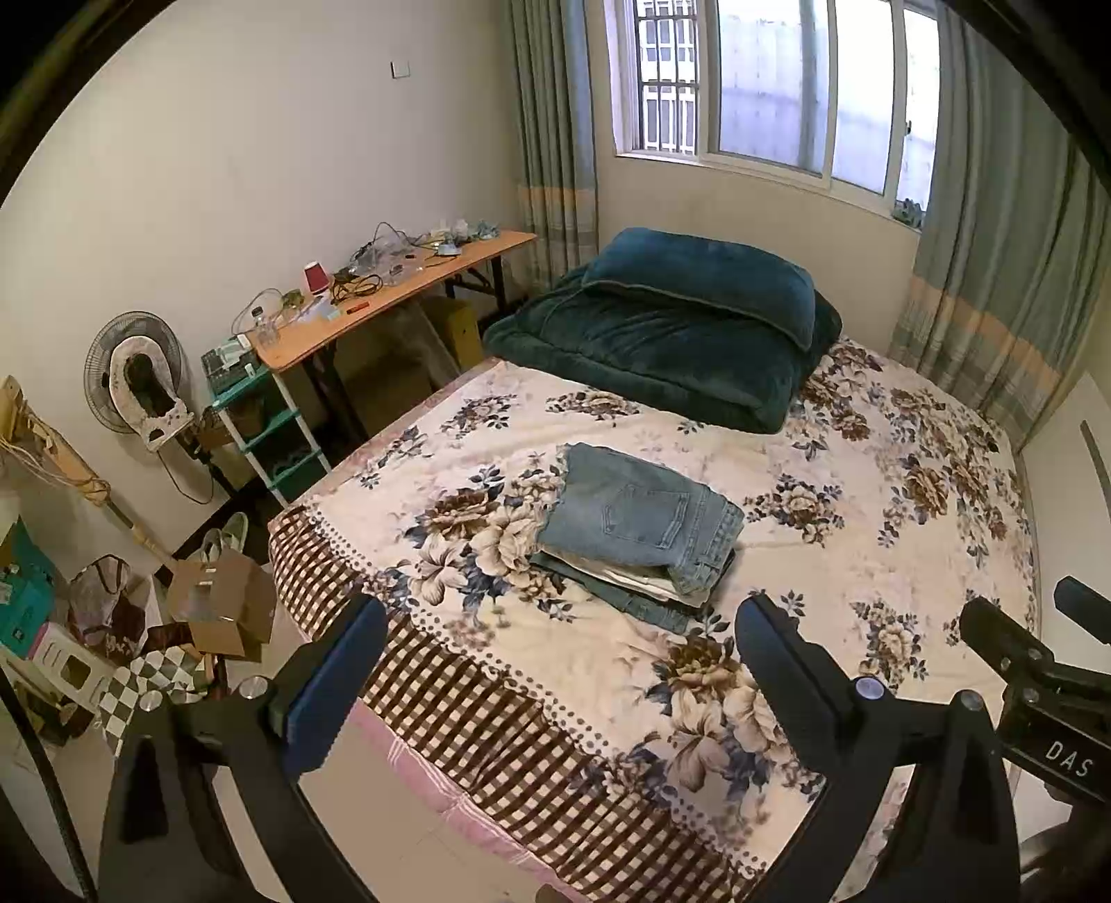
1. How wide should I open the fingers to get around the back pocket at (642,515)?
That'd be about 126 millimeters.
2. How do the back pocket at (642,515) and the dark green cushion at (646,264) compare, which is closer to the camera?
The nearer one is the back pocket.
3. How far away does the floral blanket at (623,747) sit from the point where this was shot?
That's 551 millimeters.
